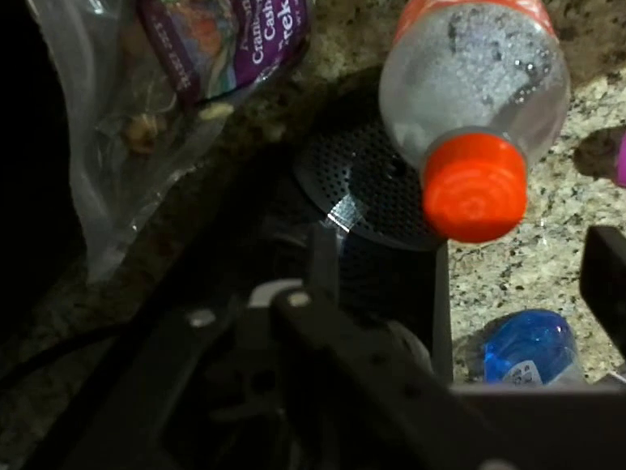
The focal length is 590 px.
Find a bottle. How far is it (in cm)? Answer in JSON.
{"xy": [473, 88], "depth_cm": 18.9}
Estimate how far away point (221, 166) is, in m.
0.445
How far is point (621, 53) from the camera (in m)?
0.356
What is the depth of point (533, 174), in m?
0.409
